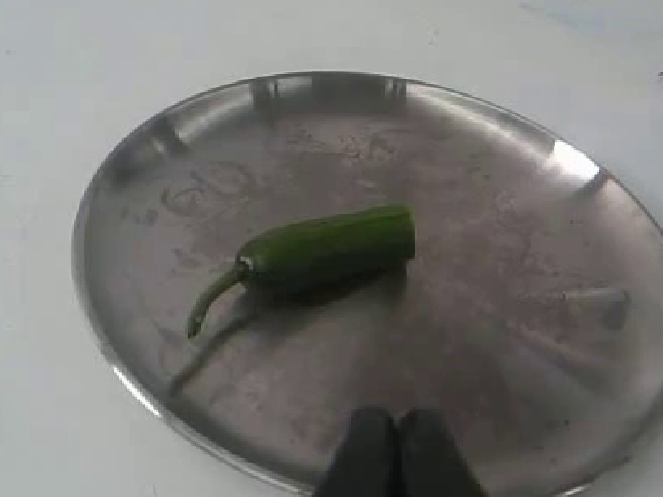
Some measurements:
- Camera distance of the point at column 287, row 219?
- 35.3 cm.
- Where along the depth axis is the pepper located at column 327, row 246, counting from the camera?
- 31.4 cm.
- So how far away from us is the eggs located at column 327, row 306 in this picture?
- Not in this picture.
